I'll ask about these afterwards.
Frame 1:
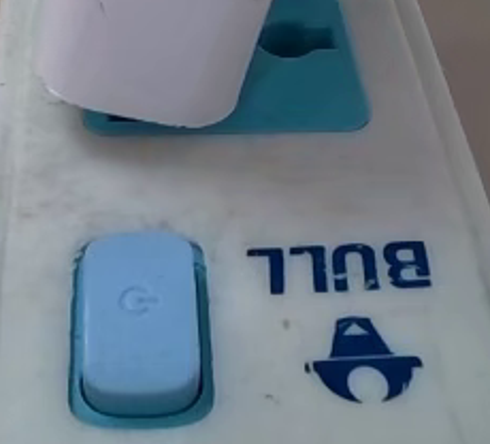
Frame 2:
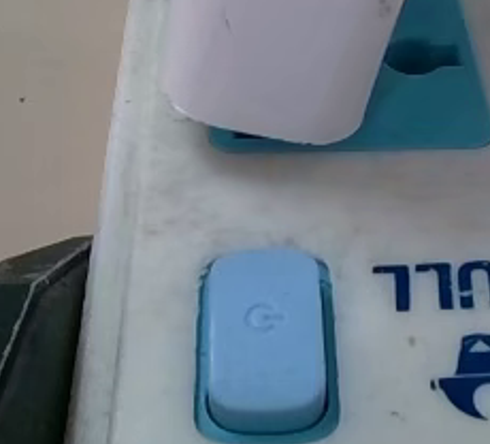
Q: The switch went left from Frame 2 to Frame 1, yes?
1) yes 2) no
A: 1)
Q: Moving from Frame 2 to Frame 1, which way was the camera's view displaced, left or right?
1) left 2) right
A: 2)
